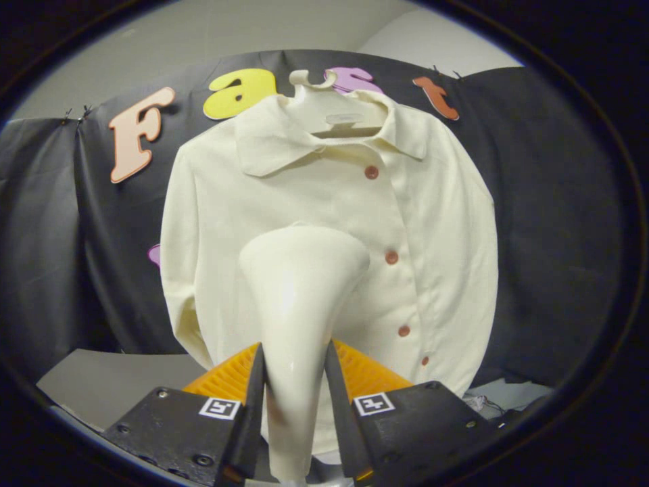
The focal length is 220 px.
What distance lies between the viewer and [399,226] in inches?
8.59

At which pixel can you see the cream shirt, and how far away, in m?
(442, 270), 0.236 m

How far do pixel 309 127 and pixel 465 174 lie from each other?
22.7cm

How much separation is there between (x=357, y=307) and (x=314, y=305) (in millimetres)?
93

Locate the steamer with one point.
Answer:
(300, 284)

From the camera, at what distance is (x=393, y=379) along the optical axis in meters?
0.08

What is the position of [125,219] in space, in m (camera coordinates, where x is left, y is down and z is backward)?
(0.539, -0.086, -0.421)

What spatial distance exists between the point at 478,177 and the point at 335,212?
24.4cm

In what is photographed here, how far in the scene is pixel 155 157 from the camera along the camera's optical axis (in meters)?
0.42

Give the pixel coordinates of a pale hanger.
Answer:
(327,101)

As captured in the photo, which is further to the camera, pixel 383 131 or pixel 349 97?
pixel 349 97

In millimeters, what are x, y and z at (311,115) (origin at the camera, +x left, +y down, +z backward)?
(10, -173, -220)

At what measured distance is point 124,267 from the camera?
0.43 meters

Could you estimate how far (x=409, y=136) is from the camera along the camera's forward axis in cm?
23.2

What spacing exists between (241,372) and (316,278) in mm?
80

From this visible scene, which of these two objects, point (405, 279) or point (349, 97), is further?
point (349, 97)

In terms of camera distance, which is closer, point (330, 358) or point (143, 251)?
point (330, 358)

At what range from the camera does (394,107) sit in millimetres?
226

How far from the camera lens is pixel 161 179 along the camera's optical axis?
44.0 centimetres

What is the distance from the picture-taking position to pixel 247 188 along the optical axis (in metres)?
0.19

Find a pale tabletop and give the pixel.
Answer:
(124, 385)

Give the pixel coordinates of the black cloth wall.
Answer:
(63, 257)
